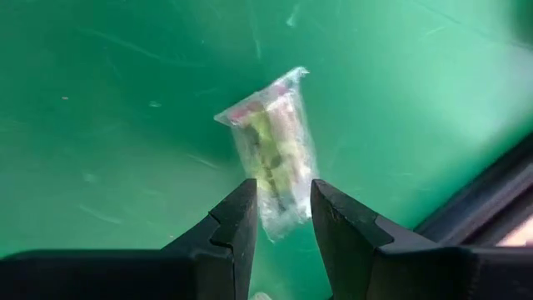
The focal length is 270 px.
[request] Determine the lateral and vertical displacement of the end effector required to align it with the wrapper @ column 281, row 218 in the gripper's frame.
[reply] Move 3 millimeters to the left and 26 millimeters down.
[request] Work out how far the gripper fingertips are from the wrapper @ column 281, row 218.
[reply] 34 millimeters in a straight line.
